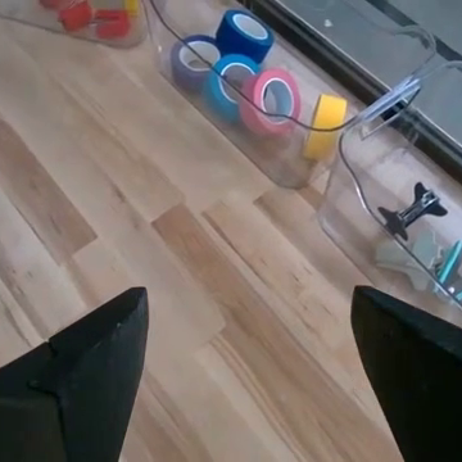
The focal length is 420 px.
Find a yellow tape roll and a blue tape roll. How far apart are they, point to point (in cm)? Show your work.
Yellow tape roll: pixel (330, 109), depth ~ 38.2 cm
Blue tape roll: pixel (244, 37), depth ~ 44.1 cm
Gap across the image ~ 11.9 cm
Depth gap = 44.1 - 38.2 = 5.9 cm
Total distance = sqrt(gap across the image**2 + depth gap**2) = sqrt(11.9**2 + 5.9**2) = 13.3 cm
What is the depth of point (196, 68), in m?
0.44
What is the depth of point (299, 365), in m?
0.35
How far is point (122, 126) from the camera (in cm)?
44.1
